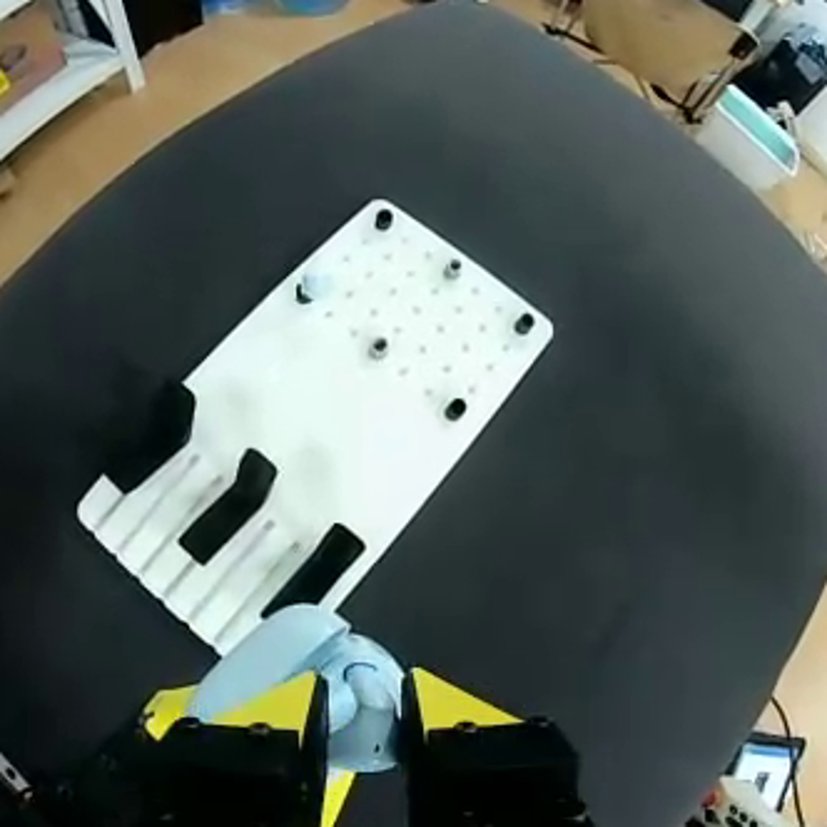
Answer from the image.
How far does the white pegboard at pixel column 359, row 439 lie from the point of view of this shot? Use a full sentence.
The distance from the camera to the white pegboard at pixel column 359, row 439 is 0.309 m.

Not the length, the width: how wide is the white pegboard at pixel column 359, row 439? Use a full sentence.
The width of the white pegboard at pixel column 359, row 439 is 0.159 m.

